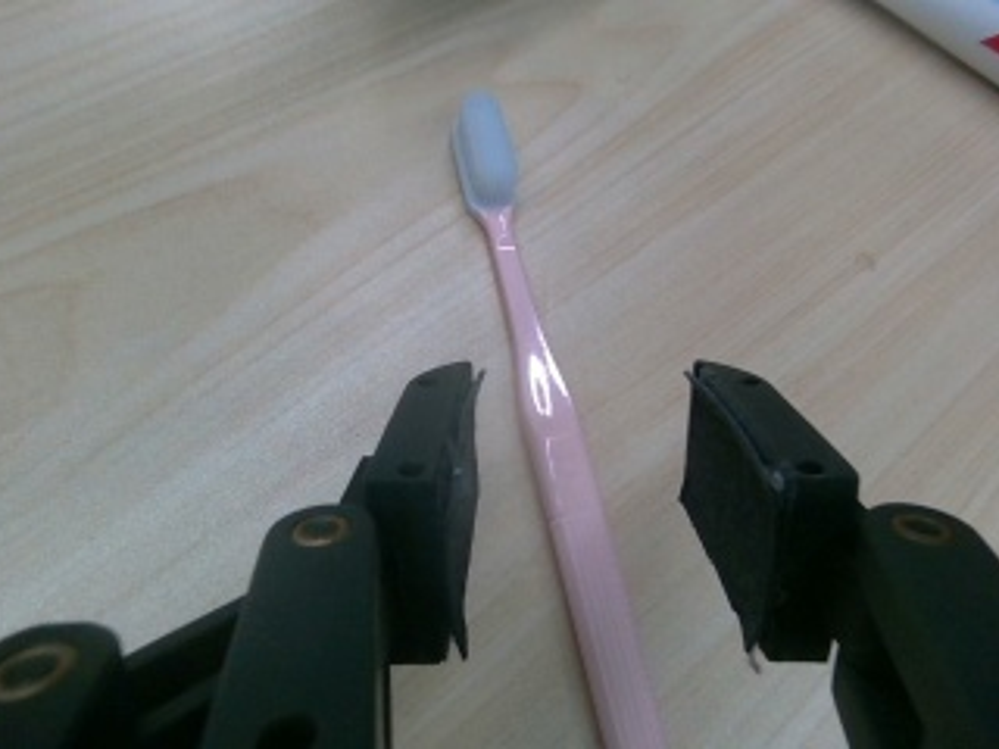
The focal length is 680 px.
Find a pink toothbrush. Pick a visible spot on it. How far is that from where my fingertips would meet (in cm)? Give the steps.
Where the fingertips would meet: pixel (576, 419), depth ≈ 11.4 cm
Pink toothbrush: pixel (544, 394), depth ≈ 15.8 cm
Ahead = object depth - fingertip depth = 15.8 - 11.4 = 4.4 cm
Right of the fingertips ≈ -0.4 cm
Down from the fingertips ≈ -0.3 cm
Distance = √(ahead² + right² + down²) = √(4.4² + (-0.4)² + (-0.3)²) = 4.4 cm
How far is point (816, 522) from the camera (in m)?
0.074
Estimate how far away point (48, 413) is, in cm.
13.8
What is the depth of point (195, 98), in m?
0.164
